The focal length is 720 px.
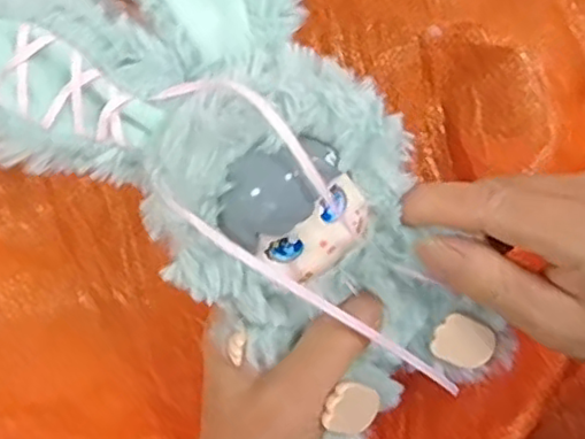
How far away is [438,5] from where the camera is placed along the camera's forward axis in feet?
1.255

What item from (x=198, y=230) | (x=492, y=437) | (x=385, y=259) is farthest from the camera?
(x=492, y=437)

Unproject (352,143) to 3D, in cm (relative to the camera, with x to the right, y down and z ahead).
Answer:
(2.1, -2.7, 25.1)

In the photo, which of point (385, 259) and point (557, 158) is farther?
point (557, 158)

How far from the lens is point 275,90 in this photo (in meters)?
0.240

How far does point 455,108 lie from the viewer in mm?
389

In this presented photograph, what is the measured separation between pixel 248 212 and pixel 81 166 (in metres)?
0.068

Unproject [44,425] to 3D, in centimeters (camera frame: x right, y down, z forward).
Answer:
(-11.3, 9.4, 32.7)

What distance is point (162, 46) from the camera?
10.12 inches

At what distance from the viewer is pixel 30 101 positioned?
251 mm

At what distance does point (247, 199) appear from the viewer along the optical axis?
0.248 m

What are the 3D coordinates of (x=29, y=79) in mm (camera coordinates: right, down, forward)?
(-94, -50, 250)

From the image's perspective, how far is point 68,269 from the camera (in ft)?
1.209

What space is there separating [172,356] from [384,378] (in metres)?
0.124

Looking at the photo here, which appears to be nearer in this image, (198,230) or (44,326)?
(198,230)

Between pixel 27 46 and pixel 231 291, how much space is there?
11.4 cm

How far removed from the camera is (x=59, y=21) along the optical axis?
24.8 cm

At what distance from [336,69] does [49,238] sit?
18.6cm

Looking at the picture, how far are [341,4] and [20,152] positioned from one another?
0.198m

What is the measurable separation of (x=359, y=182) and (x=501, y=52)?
15.7 cm

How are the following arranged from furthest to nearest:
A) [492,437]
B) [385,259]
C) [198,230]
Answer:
[492,437], [385,259], [198,230]

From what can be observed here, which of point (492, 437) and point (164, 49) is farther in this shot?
point (492, 437)

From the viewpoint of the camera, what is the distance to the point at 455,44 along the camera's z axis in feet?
1.237
